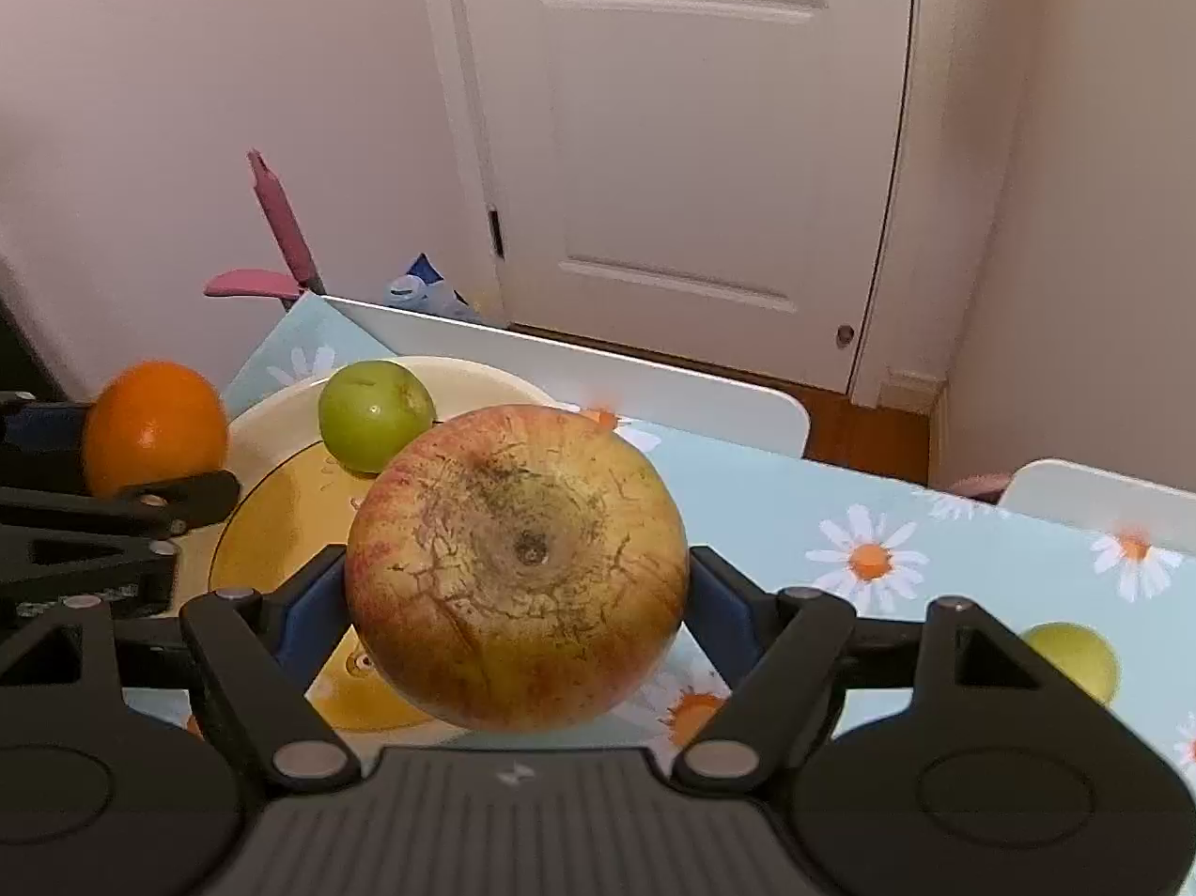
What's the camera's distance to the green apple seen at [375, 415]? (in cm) 30.2cm.
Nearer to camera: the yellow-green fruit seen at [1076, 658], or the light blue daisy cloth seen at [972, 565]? The yellow-green fruit.
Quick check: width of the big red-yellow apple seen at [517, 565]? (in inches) 2.4in.
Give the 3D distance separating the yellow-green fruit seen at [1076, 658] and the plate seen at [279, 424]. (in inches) 14.3in.
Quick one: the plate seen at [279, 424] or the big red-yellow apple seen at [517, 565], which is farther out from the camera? The plate.
